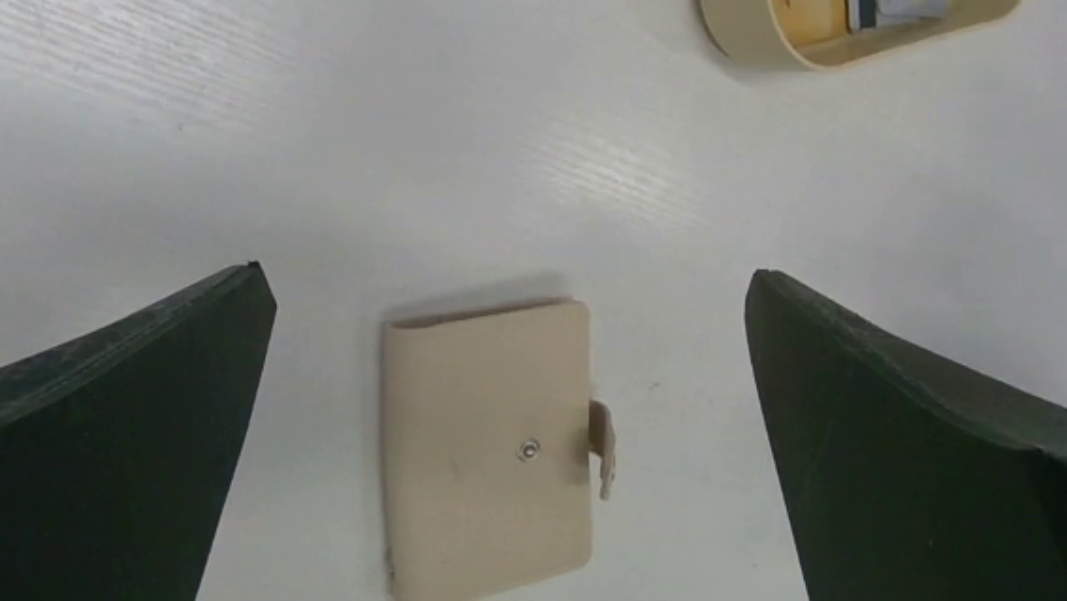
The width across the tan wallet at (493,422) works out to 8.4 centimeters.
